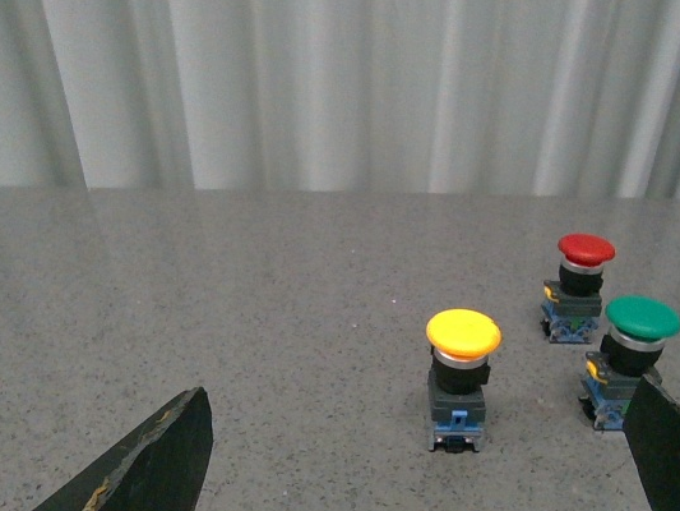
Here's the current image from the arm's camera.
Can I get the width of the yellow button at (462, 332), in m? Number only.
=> 0.038
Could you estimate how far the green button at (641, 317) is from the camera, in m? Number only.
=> 0.281
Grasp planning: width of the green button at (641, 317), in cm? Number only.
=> 3.7
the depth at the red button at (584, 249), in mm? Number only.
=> 353
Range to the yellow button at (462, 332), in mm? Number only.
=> 263
